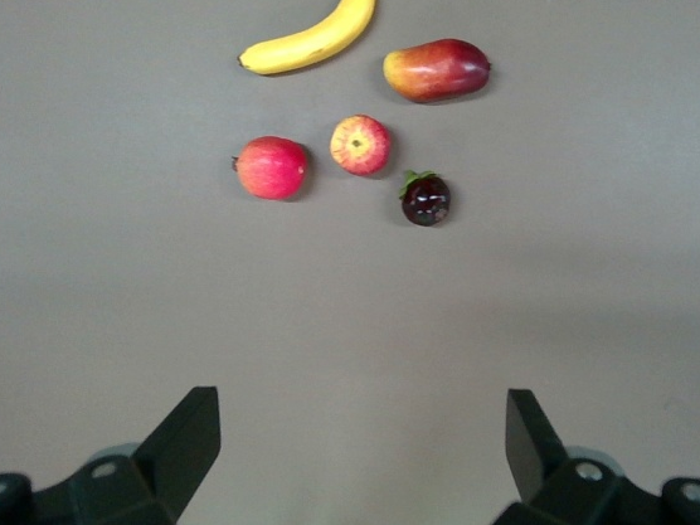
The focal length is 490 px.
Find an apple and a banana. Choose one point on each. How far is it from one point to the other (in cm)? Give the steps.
Apple: at (359, 142), depth ≈ 55.1 cm
Banana: at (290, 53), depth ≈ 57.3 cm
Gap across the image ≈ 13.8 cm
Depth gap = 57.3 − 55.1 = 2.2 cm
Total distance = √(gap across the image² + depth gap²) = √(13.8² + 2.2²) = 14.0 cm
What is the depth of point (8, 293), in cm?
66.7
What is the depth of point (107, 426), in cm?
68.1
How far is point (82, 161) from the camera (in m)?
0.639
